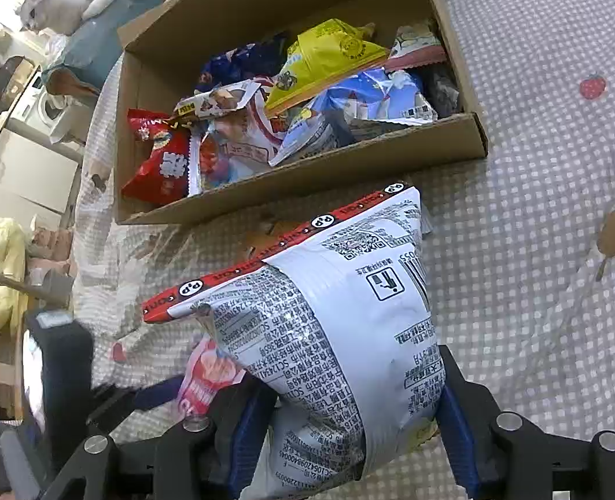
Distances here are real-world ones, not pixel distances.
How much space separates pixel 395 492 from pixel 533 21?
1.151ft

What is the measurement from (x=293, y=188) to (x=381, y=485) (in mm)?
192

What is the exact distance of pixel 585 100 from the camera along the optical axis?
16.3 centimetres

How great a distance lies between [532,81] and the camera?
7.52 inches

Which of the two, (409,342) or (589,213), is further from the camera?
(589,213)

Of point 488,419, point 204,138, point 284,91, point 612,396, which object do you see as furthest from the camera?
point 204,138

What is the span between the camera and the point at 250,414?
83mm

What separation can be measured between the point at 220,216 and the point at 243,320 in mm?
239

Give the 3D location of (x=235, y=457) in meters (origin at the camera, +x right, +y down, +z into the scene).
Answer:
(-0.017, 0.046, 0.070)

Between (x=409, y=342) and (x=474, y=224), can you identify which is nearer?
(x=409, y=342)

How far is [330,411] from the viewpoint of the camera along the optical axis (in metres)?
0.082

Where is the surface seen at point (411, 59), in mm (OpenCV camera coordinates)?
(58, -113, 182)

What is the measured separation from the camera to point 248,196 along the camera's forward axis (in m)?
0.239

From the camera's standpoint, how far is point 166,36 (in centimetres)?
27.9

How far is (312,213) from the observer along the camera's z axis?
0.845 feet

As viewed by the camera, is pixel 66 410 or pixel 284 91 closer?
pixel 66 410

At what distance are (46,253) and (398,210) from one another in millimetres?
2458

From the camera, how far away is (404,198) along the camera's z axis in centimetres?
11.5

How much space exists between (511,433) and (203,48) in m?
0.388

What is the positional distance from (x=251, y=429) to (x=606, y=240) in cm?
18.7

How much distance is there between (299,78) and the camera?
0.210m

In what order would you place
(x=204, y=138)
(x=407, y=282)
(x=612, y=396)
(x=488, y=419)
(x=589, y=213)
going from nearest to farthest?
1. (x=488, y=419)
2. (x=407, y=282)
3. (x=612, y=396)
4. (x=589, y=213)
5. (x=204, y=138)

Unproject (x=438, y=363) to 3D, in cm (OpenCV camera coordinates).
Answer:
(3.6, 3.2, 9.1)
